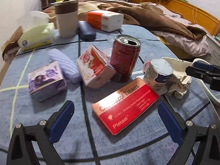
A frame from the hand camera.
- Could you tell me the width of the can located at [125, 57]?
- 4.8 cm
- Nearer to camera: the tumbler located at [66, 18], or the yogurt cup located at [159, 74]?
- The yogurt cup
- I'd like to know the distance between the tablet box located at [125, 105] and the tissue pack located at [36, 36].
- 33.1 cm
